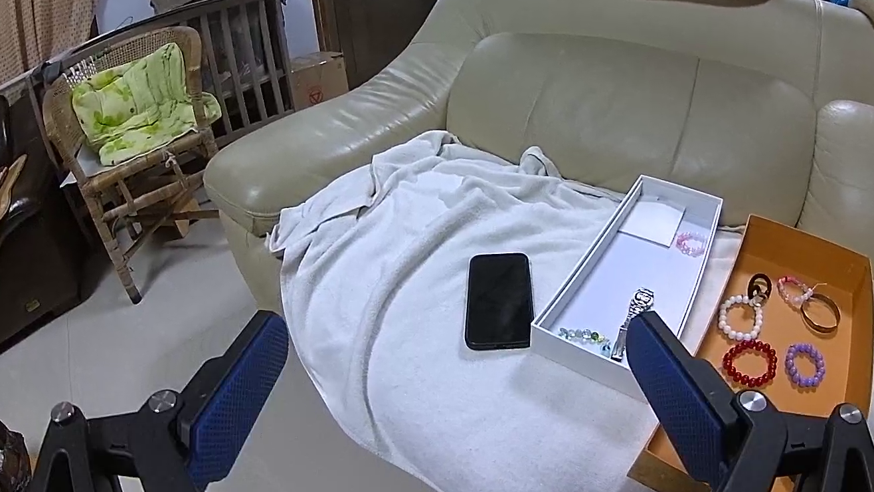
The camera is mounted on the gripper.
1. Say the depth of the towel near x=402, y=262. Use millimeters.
About 492 mm.
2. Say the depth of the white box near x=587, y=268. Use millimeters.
About 447 mm.
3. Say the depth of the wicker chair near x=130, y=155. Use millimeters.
About 963 mm.
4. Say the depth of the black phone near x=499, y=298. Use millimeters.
About 443 mm.
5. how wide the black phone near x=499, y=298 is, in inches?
About 2.9 in.
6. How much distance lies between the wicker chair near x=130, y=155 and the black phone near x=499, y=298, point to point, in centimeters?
About 119.6 cm.
